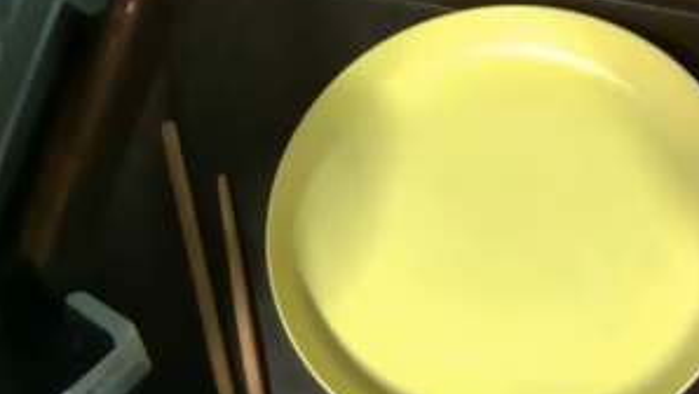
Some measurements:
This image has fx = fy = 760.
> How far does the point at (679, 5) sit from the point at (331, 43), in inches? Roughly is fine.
~6 inches.
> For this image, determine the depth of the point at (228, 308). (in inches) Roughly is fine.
~14 inches.
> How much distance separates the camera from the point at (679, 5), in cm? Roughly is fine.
~34 centimetres.
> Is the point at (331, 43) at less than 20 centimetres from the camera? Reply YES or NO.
NO.
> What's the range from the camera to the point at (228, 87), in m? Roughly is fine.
~0.38 metres.
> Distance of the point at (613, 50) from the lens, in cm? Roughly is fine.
~32 centimetres.
